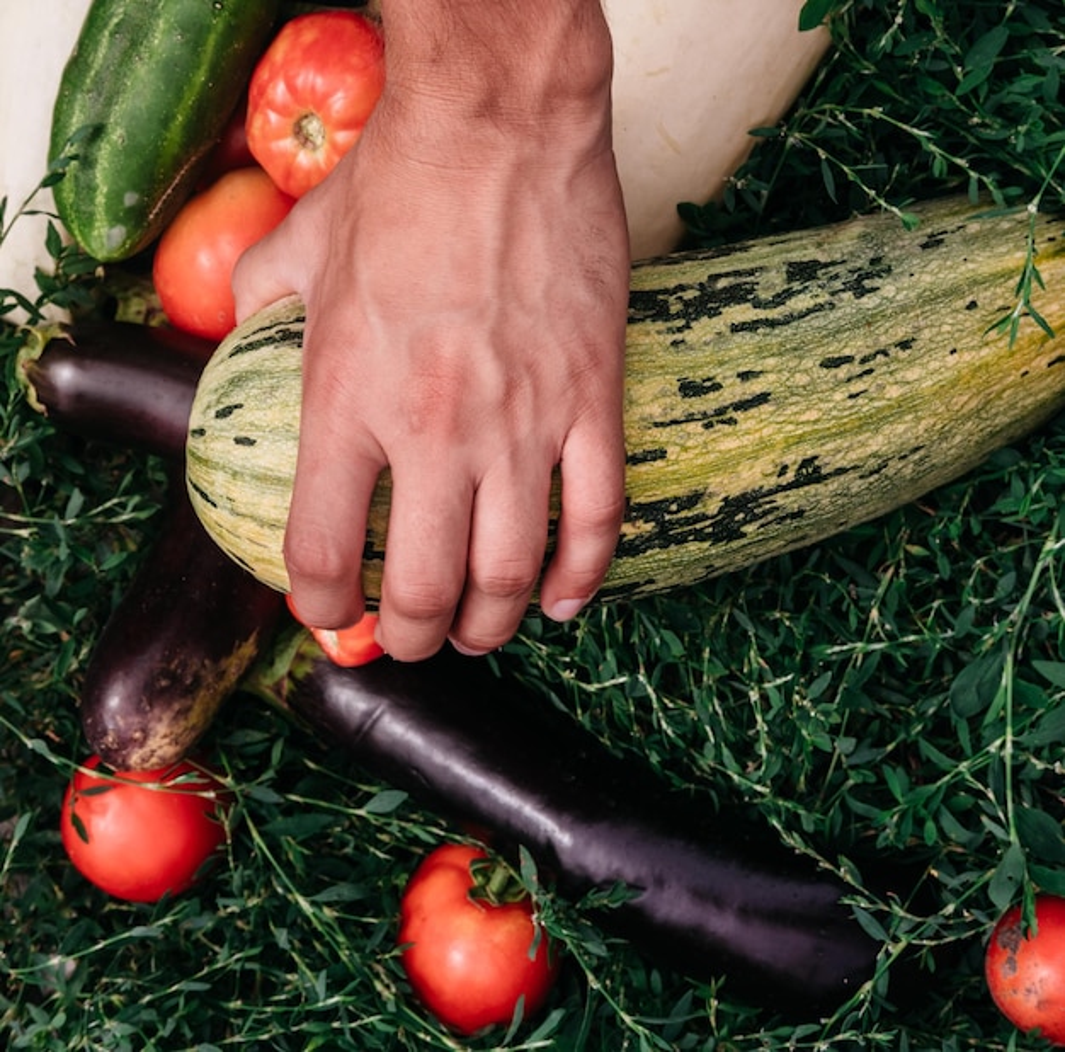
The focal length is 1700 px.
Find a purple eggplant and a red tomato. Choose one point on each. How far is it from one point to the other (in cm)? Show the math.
Purple eggplant: at (599, 826), depth ≈ 56.4 cm
Red tomato: at (470, 945), depth ≈ 55.8 cm
Gap across the image ≈ 5.7 cm
Depth gap = 56.4 - 55.8 = 0.6 cm
Total distance = √(gap across the image² + depth gap²) = √(5.7² + 0.6²) = 5.7 cm
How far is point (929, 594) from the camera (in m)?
0.58
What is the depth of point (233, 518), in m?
0.48
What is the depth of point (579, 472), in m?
0.44
